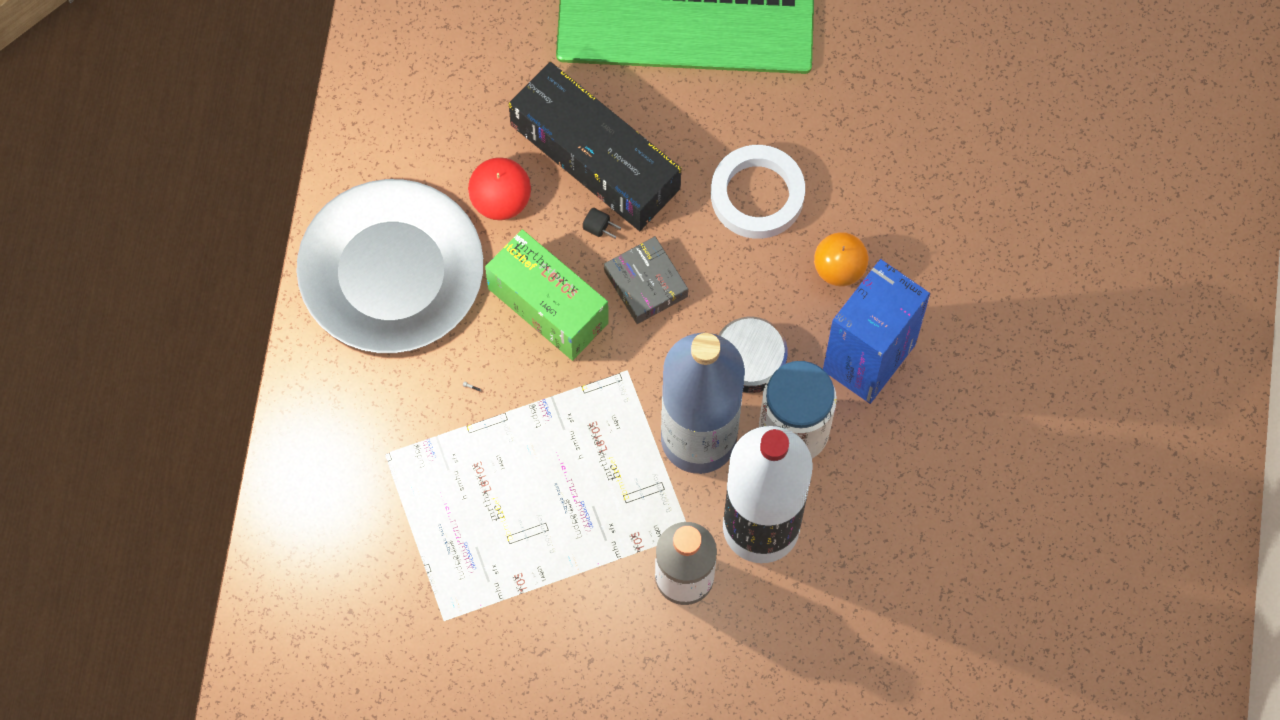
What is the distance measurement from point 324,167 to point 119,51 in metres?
1.10

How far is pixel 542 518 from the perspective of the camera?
10.524 feet

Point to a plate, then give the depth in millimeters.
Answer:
(389, 265), 3306 millimeters

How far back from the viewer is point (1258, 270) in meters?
3.31

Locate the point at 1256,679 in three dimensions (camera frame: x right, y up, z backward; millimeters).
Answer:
(683, -354, -3113)

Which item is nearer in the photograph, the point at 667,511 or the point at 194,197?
the point at 667,511

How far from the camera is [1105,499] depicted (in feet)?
10.56

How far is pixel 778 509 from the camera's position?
117.74 inches

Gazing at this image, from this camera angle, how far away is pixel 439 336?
10.693 ft

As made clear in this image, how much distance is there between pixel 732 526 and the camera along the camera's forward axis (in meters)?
3.12

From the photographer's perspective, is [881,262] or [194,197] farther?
[194,197]

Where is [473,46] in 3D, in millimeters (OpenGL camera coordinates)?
(-202, 380, -3406)

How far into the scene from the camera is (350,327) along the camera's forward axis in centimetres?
327.0

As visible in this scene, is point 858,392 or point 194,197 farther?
point 194,197

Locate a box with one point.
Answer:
(875, 331)

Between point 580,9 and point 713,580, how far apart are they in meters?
0.73

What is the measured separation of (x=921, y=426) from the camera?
3247mm

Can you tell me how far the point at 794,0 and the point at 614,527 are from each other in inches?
27.42

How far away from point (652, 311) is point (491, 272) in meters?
0.20
